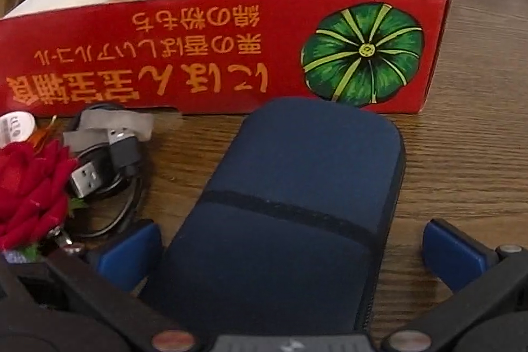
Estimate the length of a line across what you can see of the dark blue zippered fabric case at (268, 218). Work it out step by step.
Real size ≈ 6.7 cm
Edge pixels: (197, 201), (385, 246)
Apparent size = √((385 − 197)² + (246 − 201)²) = 193 px
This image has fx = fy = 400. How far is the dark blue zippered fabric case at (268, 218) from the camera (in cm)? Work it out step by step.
Distance = focal length × real size ÷ apparent size = 400 × 6.7 ÷ 193 = 13.9 cm
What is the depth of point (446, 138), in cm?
20.3
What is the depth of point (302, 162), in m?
0.151
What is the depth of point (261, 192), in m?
0.140
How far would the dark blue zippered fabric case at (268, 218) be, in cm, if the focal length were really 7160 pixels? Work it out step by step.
Distance = focal length × real size ÷ apparent size = 7160 × 6.7 ÷ 193 = 248.6 cm
